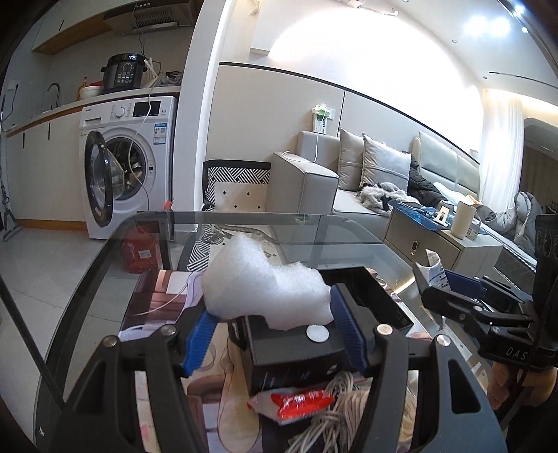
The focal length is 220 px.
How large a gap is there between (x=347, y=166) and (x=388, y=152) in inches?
13.48

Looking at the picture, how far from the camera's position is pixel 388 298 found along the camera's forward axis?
0.231 meters

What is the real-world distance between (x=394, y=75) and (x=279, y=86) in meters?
1.247

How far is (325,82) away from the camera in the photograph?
4.676 ft

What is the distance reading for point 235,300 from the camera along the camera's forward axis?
0.288 feet

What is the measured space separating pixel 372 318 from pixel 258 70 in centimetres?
176.5

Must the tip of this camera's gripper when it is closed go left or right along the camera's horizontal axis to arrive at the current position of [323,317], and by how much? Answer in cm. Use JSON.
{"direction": "right", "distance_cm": 2.6}

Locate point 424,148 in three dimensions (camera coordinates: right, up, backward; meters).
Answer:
(1.513, 0.860, -1.700)

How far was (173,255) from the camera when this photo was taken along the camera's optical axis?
369mm

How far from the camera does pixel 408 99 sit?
160.3 centimetres

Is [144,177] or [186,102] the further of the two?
[144,177]

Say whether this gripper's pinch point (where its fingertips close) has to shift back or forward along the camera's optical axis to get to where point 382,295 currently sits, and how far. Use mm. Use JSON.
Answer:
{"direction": "forward", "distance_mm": 112}

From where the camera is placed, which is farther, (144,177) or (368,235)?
(144,177)

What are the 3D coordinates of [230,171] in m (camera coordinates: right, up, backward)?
(-0.366, 0.468, -1.602)

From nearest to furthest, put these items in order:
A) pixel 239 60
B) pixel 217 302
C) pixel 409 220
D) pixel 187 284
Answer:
pixel 217 302 → pixel 187 284 → pixel 409 220 → pixel 239 60

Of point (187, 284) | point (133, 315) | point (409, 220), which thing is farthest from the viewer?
point (409, 220)

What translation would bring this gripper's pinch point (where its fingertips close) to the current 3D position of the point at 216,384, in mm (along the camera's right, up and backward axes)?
(-63, -124, -44)

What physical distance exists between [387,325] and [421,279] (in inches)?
3.61

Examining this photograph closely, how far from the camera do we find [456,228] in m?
0.605

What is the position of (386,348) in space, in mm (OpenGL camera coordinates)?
(41, -44, -64)

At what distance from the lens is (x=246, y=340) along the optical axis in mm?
167

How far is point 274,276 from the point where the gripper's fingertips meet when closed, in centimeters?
3.7

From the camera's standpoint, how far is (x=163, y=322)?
231 millimetres

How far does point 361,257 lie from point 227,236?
1.070 feet

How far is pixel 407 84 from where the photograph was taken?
5.031 ft

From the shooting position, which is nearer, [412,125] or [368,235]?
[368,235]

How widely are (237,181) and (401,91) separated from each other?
188.4 centimetres
